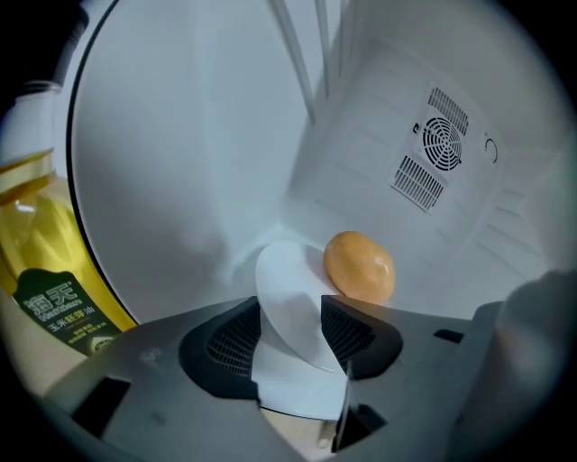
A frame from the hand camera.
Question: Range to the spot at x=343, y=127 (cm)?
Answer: 14.4 cm

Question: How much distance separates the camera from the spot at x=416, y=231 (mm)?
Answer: 167 mm

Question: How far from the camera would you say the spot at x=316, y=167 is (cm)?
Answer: 17.2 cm

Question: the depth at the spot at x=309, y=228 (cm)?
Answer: 21.0 cm

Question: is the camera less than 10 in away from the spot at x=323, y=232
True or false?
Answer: true

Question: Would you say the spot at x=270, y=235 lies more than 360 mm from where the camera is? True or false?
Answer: false

